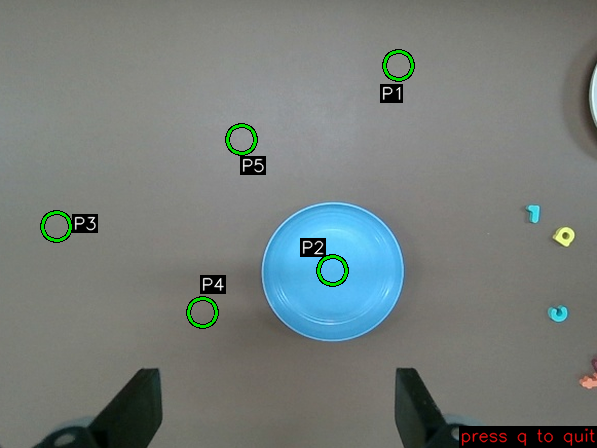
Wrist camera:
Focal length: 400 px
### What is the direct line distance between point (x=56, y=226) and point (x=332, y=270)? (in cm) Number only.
40.3

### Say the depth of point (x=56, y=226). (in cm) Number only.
57.4

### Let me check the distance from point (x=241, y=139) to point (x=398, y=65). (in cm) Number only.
24.0

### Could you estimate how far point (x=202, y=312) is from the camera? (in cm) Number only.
58.6

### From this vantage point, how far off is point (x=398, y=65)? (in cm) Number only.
54.9

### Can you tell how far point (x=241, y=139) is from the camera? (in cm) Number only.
56.0

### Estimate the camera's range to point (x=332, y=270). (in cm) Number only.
57.0

